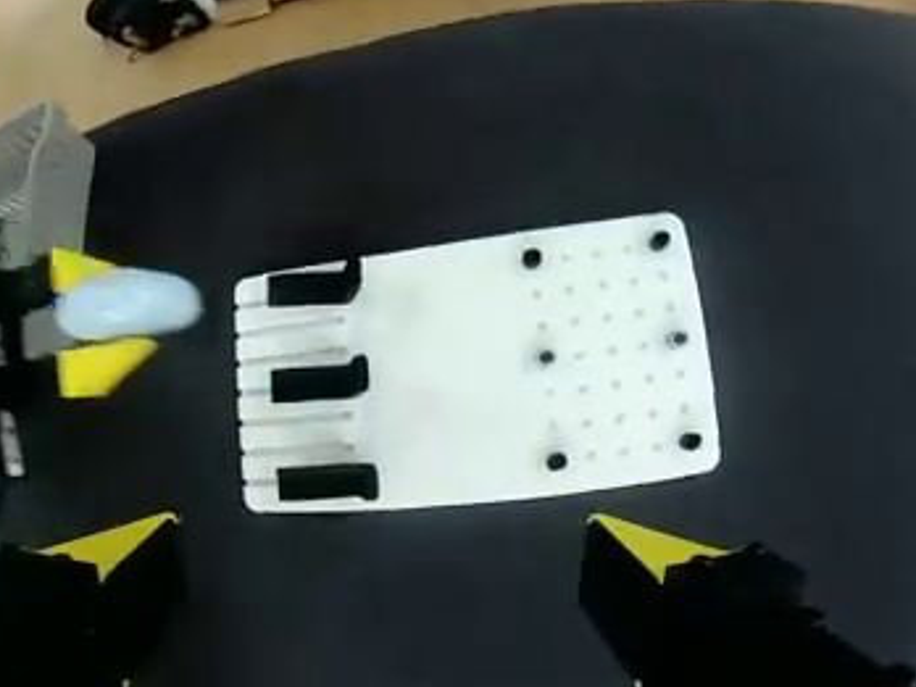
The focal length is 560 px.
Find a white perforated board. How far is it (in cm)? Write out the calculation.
Pixel: (464, 417)
Endpoints: (453, 246), (487, 502)
Size in pixels = sqrt((487 - 453)^2 + (502 - 246)^2) = 258 px
True size: about 15.6 cm
Distance from the camera = focal length * true size / size in pixels = 560 * 15.6 / 258 = 33.9 cm
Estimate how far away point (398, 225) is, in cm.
36.0
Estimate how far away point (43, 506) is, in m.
0.393
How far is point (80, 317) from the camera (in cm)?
19.4
